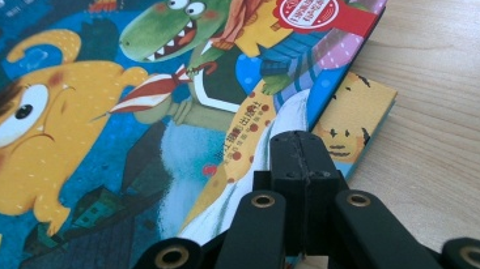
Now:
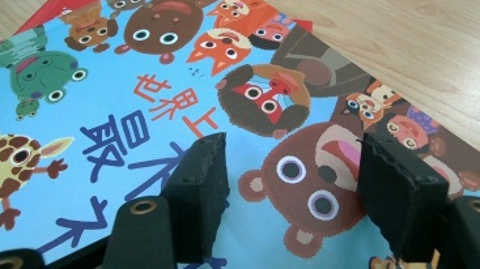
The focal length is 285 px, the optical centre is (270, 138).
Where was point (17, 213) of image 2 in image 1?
out of view
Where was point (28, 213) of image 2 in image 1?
out of view
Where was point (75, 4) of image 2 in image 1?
out of view
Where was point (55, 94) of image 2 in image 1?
out of view
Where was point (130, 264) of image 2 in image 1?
on the gripper
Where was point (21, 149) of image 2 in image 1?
out of view
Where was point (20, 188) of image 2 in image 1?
out of view
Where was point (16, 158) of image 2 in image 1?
out of view
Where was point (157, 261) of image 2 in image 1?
on the gripper
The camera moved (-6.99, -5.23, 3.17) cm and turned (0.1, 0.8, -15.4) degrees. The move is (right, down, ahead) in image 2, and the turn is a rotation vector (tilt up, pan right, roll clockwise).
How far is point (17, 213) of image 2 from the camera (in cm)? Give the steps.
Same point in image 1: out of view, so can't triangulate
Estimated depth ≈ 10.4 cm
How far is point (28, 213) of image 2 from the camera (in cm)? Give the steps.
Same point in image 1: out of view, so can't triangulate
Estimated depth ≈ 10.4 cm
